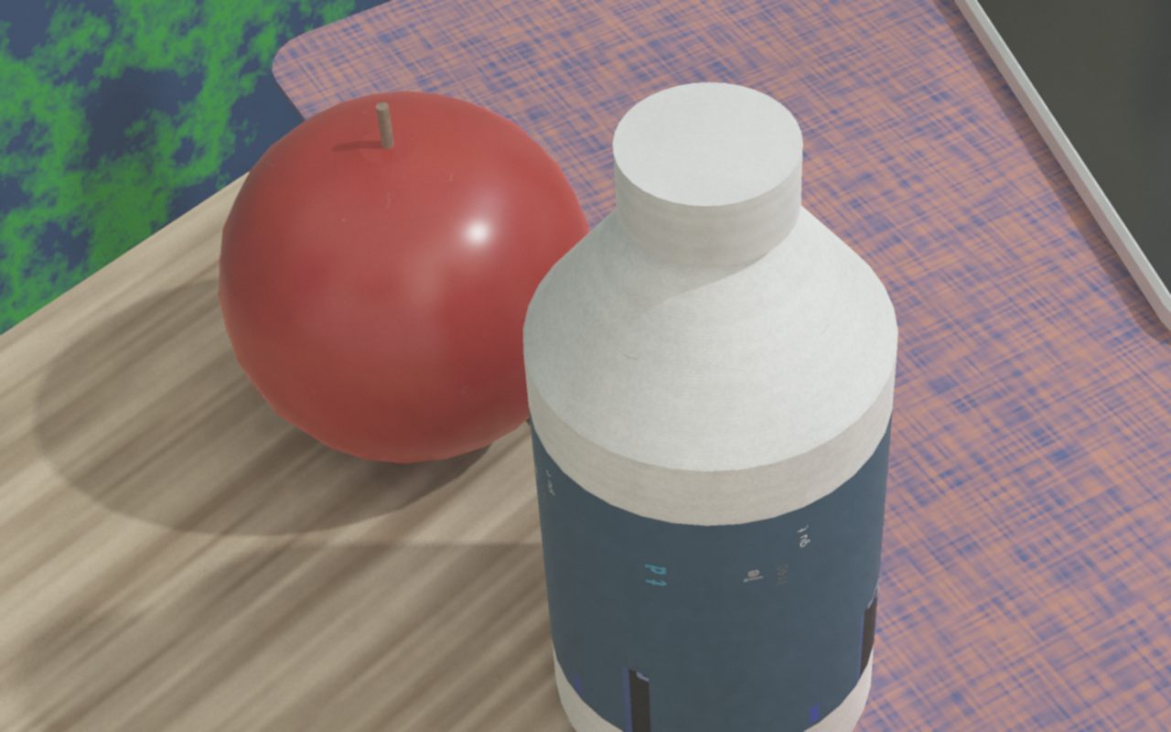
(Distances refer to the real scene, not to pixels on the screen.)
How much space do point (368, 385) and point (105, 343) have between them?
106 mm

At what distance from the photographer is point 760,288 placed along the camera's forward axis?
34.8 cm

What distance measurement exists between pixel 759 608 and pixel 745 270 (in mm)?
67

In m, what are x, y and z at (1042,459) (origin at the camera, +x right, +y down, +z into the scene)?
(0.100, 0.021, 0.477)

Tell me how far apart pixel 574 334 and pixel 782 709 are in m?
0.090

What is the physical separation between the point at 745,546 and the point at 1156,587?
12.6 cm

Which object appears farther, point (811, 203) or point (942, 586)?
point (811, 203)

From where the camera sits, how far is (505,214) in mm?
441

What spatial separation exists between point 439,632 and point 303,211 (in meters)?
0.092

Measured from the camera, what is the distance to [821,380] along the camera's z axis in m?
0.354

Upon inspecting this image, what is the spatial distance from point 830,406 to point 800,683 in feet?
0.226

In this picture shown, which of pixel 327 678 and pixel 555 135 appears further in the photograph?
pixel 555 135

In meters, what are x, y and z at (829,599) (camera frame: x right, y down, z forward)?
(0.044, 0.042, 0.388)

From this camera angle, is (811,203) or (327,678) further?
(811,203)

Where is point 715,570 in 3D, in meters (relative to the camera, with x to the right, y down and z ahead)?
(0.022, 0.035, 0.370)

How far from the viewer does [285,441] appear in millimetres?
494

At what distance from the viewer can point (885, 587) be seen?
0.454 meters

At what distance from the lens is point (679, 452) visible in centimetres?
35.2

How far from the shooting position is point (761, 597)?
0.377m

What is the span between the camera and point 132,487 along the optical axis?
0.486 metres

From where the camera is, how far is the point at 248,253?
0.446m
